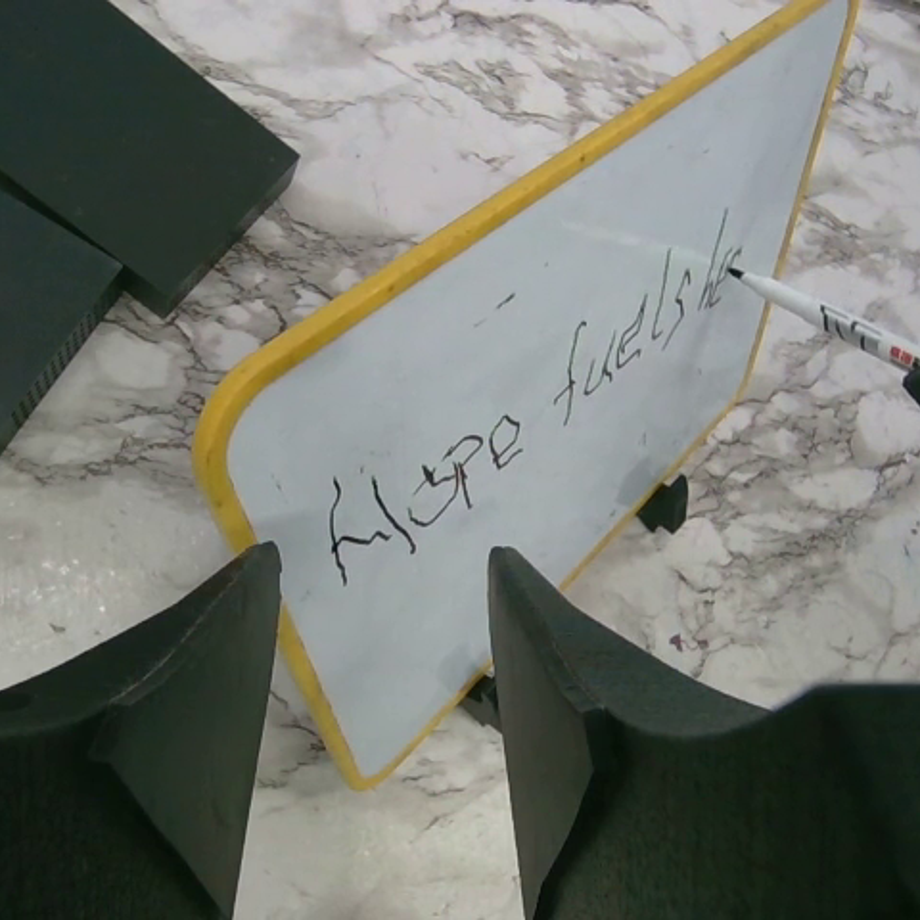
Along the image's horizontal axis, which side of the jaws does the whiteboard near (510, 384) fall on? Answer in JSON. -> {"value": "right"}
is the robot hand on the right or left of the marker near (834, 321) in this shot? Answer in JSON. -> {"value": "left"}
